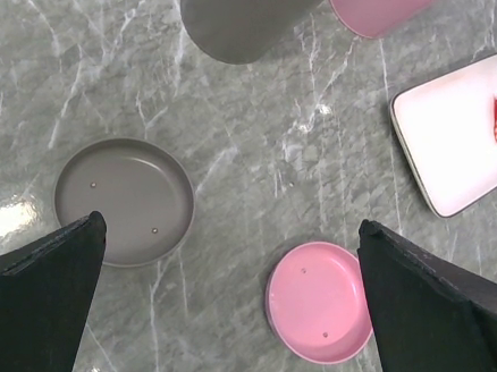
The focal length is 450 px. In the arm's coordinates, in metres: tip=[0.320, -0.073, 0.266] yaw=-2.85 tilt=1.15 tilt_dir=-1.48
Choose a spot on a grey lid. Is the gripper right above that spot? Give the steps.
Grey lid: at (125, 178)
Going straight down, the gripper lands at: (120, 256)
Error right in the picture ≈ -0.001 m
Error up in the picture ≈ 0.067 m
Picture right, in the arm's axes = (cos(yaw), sin(yaw)) = (cos(-2.85), sin(-2.85)) = (-0.958, -0.287)
Picture up, in the arm's axes = (-sin(yaw), cos(yaw)) = (0.287, -0.958)
Move = error right * picture right + error up * picture up = -0.001 * (-0.958, -0.287) + 0.067 * (0.287, -0.958) = (0.020, -0.064) m
New position = tip + move = (0.320, -0.073) + (0.020, -0.064) = (0.340, -0.137) m
Length of the move = sqrt(0.020^2 + (-0.064)^2) = 0.067 m
Lined up (within 0.02 m)? 0.067 >= 0.02, so no
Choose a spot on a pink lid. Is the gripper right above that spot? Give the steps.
Pink lid: at (319, 316)
Going straight down, the gripper lands at: (120, 256)
Error right in the picture ≈ 0.193 m
Error up in the picture ≈ -0.052 m
Picture right, in the arm's axes = (cos(yaw), sin(yaw)) = (cos(-2.85), sin(-2.85)) = (-0.958, -0.287)
Picture up, in the arm's axes = (-sin(yaw), cos(yaw)) = (0.287, -0.958)
Move = error right * picture right + error up * picture up = 0.193 * (-0.958, -0.287) + (-0.052) * (0.287, -0.958) = (-0.200, -0.006) m
New position = tip + move = (0.320, -0.073) + (-0.200, -0.006) = (0.120, -0.079) m
Length of the move = sqrt((-0.200)^2 + (-0.006)^2) = 0.200 m
Lined up (within 0.02 m)? 0.200 >= 0.02, so no
